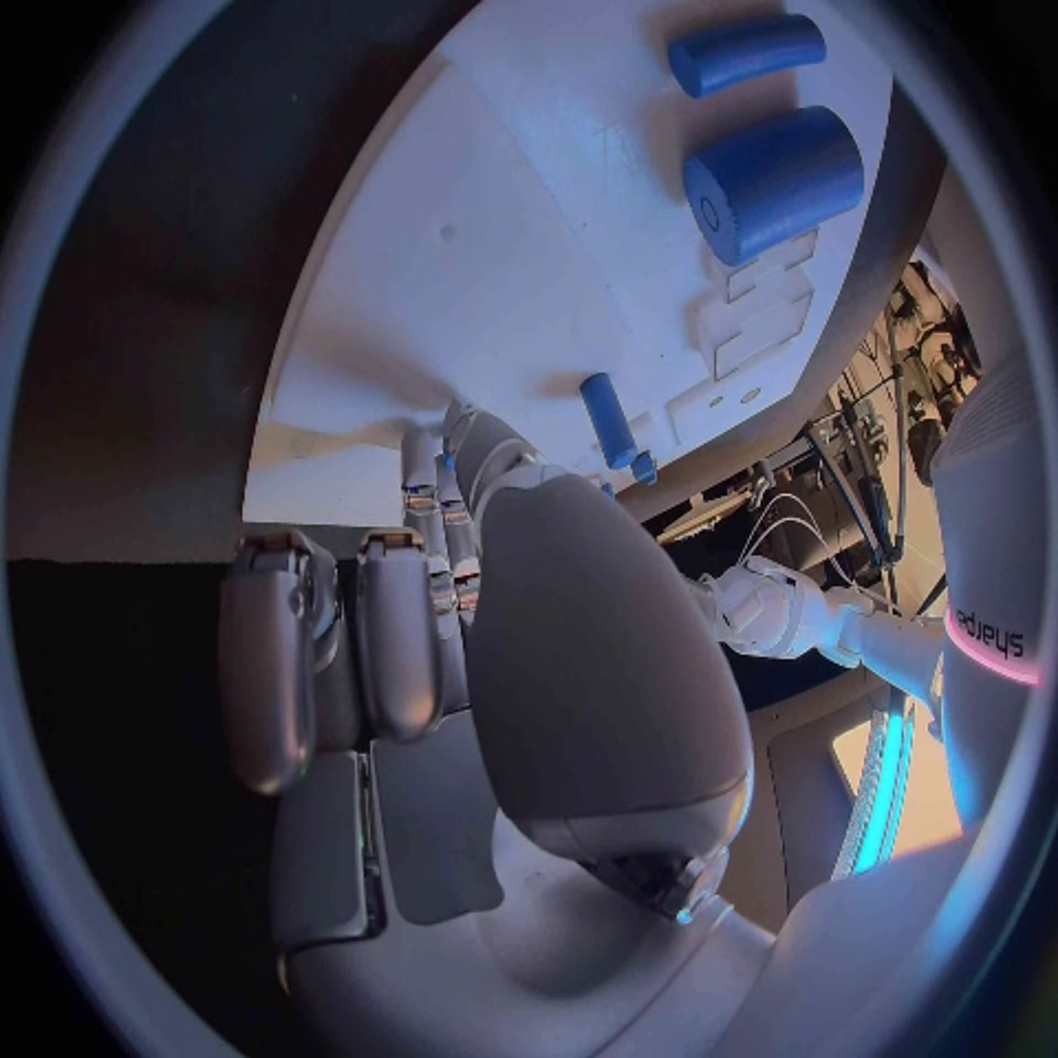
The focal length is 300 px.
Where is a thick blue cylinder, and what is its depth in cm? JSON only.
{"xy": [616, 439], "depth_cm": 13.3}
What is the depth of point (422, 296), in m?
0.088
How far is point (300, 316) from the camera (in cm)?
7.3
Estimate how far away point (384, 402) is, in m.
0.121
